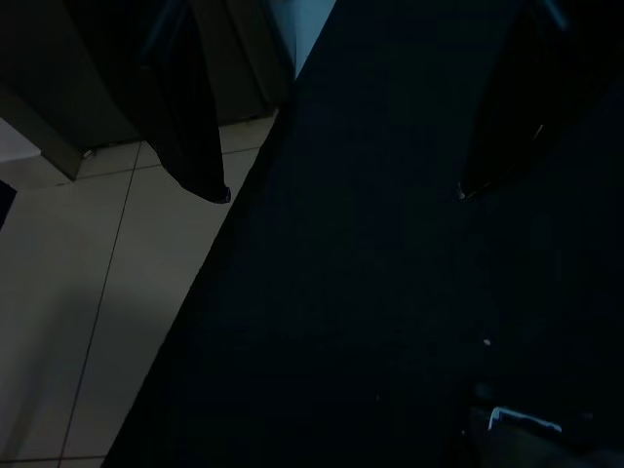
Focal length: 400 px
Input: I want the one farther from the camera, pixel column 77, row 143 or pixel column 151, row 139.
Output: pixel column 77, row 143
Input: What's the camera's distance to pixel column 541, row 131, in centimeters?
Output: 7.7 cm
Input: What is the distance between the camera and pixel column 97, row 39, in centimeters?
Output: 6.4 cm
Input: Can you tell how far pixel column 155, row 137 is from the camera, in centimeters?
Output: 7.9 cm
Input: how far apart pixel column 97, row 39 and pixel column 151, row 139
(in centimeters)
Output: 2.1 cm
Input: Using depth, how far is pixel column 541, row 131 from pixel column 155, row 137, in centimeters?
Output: 7.6 cm
